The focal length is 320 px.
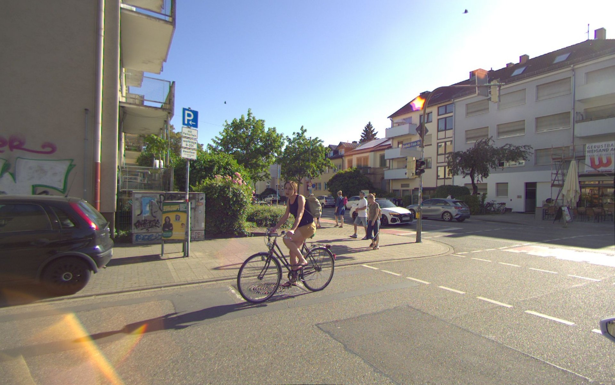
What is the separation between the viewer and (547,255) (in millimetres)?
8536

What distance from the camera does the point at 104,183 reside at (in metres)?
8.65

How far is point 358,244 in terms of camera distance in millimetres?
9475

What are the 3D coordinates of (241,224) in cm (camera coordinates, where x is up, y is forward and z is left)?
(-98, 1080, 233)

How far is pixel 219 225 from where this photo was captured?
10.1 metres

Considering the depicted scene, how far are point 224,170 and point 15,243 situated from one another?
24.4 feet

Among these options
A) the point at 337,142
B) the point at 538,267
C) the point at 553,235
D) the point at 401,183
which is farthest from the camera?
the point at 337,142

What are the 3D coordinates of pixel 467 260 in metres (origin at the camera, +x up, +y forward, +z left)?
(-1.53, 7.72, -3.86)

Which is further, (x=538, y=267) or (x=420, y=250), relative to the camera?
(x=420, y=250)

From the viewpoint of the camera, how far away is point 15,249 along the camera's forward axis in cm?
444

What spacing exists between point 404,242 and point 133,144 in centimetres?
1883

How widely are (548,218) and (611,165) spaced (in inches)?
249

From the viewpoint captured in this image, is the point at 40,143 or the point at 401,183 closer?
the point at 40,143

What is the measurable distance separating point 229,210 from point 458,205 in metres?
15.0

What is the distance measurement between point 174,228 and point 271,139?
26.5 meters

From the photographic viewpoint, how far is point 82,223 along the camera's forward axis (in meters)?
5.01

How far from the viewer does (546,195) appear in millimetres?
27308

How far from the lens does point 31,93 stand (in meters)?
7.85

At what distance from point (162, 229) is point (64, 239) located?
2669 mm

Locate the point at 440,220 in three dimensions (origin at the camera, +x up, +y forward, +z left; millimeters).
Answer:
(-1420, 18285, -7574)

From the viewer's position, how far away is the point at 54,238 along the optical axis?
4.68 m

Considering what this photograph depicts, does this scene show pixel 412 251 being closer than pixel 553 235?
Yes

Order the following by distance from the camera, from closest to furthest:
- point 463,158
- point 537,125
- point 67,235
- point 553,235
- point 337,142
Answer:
point 67,235, point 553,235, point 463,158, point 537,125, point 337,142
